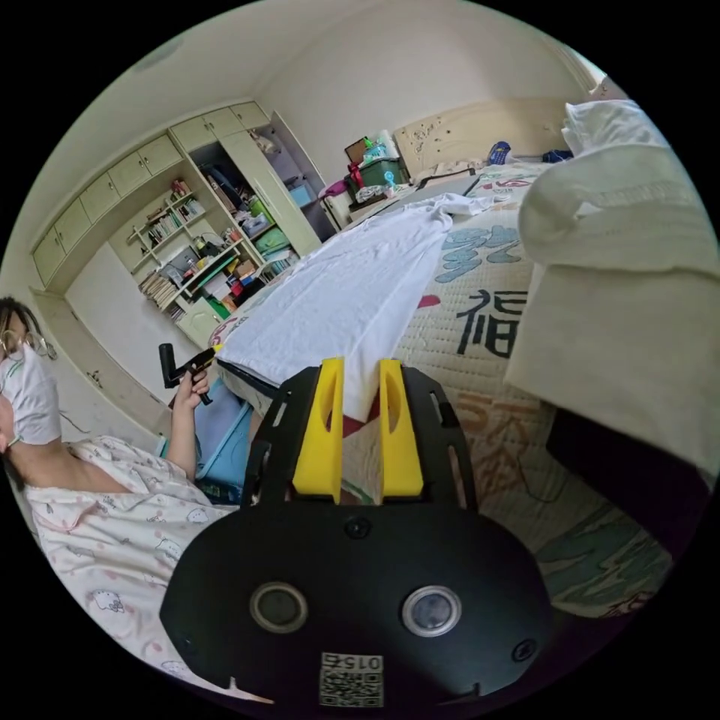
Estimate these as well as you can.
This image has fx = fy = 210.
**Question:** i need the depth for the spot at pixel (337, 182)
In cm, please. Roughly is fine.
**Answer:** 260 cm

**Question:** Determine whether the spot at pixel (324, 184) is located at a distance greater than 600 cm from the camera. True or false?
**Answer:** false

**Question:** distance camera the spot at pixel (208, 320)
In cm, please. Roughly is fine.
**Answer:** 263 cm

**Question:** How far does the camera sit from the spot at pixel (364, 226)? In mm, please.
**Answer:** 846 mm

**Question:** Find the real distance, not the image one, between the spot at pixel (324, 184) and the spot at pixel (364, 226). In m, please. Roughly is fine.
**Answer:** 3.42 m

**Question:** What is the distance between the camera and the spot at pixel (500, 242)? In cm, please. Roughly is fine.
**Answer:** 30 cm

